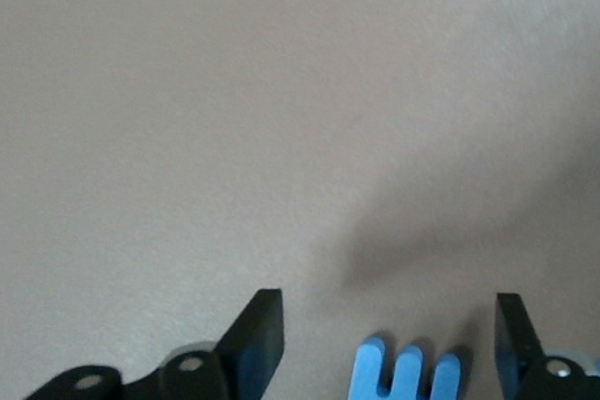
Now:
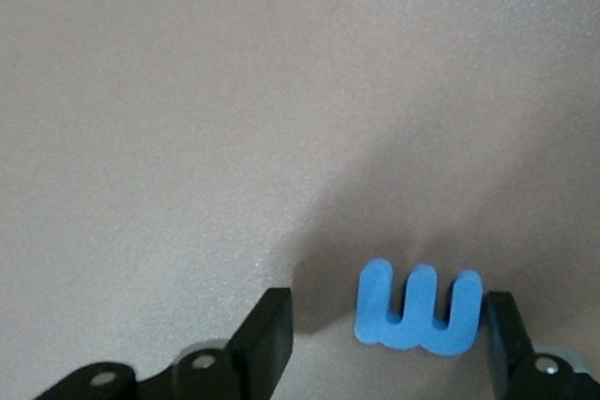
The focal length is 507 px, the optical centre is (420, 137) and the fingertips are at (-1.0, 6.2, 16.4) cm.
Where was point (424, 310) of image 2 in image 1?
[410, 387]
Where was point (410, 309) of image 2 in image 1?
[397, 385]
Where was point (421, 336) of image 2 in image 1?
out of view
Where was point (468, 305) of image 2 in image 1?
[448, 384]
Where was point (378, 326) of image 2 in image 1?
[368, 398]
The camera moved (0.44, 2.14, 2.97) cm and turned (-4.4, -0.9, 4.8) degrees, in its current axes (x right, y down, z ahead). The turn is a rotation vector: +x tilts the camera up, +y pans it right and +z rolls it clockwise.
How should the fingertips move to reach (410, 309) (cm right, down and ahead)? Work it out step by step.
In image 1: (397, 385)
Lens distortion: small, but the point shifts too little to triangulate reliably
Depth ~ 14.8 cm
Right of the camera = (x - centre x) * depth / focal length = (410 - 420) * 14.8 / 507 = -0.3 cm
Down from the camera = (y - centre y) * depth / focal length = (309 - 137) * 14.8 / 507 = 5.0 cm
Offset = (right, down, depth) - fingertips = (-0.3, 5.0, 14.8) - (-1.0, 6.2, 16.4) = (0.7, -1.2, -1.6) cm
Would closing now pinch that exact spot? maybe
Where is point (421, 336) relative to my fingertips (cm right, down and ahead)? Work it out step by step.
In image 1: out of view, so can't triangulate
Depth ~ 14.8 cm
Right of the camera = (x - centre x) * depth / focal length = (421 - 420) * 14.8 / 507 = 0.0 cm
Down from the camera = (y - centre y) * depth / focal length = (336 - 137) * 14.8 / 507 = 5.8 cm
Offset = (right, down, depth) - fingertips = (0.0, 5.8, 14.8) - (-1.0, 6.2, 16.4) = (1.0, -0.4, -1.6) cm
Would closing now pinch that exact spot? yes
